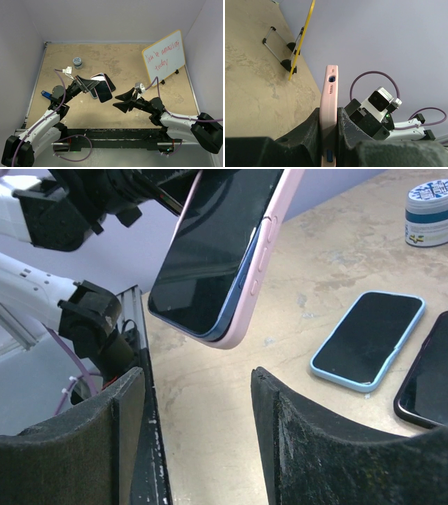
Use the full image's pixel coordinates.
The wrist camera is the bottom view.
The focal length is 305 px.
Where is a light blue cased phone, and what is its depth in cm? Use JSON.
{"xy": [368, 340], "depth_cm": 34.6}
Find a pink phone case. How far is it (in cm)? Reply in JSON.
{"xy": [264, 253], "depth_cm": 14.2}
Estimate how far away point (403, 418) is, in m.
0.28
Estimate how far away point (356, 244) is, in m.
0.51
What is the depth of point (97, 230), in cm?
32.7
